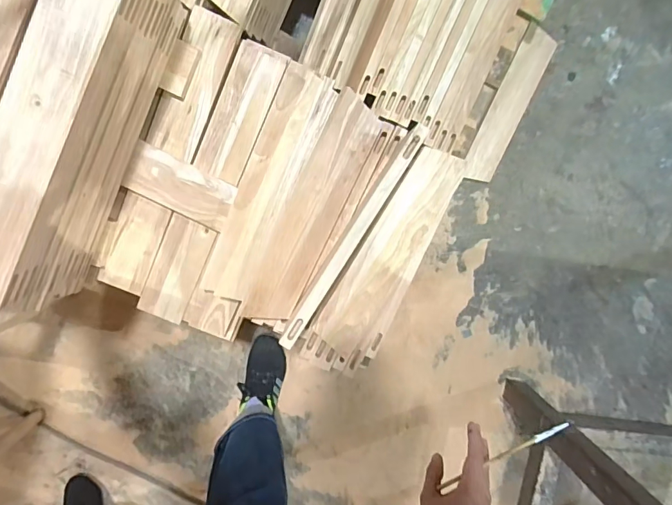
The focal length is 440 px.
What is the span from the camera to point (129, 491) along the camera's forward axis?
112.5 centimetres

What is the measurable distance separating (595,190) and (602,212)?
60 millimetres

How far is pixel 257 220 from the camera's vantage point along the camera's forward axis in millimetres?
677

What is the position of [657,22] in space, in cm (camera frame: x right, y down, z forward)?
(80.0, -57.3, 108.3)

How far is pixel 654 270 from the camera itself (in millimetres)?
1132

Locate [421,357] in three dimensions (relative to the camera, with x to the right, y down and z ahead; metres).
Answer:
(0.218, 0.266, 1.102)

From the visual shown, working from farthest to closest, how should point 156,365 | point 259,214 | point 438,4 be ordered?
point 156,365 → point 438,4 → point 259,214

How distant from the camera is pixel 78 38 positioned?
483 millimetres

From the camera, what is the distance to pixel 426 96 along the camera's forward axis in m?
0.84

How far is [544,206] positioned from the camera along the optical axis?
43.18 inches

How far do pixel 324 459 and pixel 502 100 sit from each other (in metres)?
1.00

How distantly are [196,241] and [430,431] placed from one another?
78.6cm

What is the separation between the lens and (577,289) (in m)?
1.12

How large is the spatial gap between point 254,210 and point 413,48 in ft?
1.47

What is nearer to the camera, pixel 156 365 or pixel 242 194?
pixel 242 194

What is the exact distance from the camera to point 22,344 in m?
1.04

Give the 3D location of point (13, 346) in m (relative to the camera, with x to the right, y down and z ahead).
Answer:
(-0.767, 0.224, 1.033)

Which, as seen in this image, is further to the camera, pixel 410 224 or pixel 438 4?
pixel 438 4

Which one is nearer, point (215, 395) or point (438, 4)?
point (438, 4)

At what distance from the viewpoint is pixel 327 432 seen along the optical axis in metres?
1.12

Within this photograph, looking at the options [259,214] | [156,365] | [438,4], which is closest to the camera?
[259,214]

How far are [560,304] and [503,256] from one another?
205mm

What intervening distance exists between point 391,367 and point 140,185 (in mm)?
720
